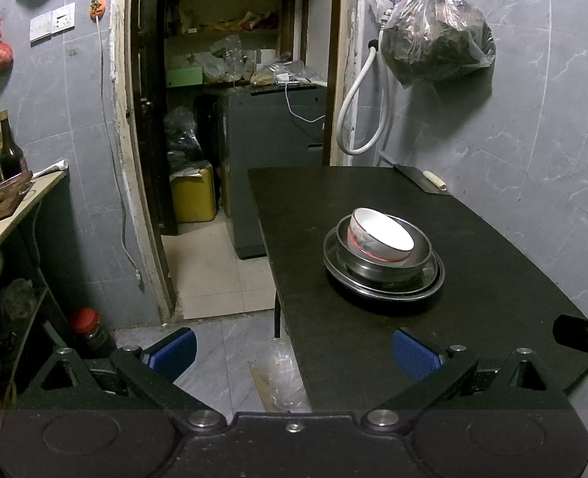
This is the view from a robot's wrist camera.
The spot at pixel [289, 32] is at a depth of 172 cm.
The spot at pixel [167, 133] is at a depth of 163 cm.
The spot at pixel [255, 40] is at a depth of 177 cm.
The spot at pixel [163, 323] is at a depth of 122 cm.
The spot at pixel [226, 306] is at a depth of 134 cm.
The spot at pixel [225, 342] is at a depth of 117 cm.
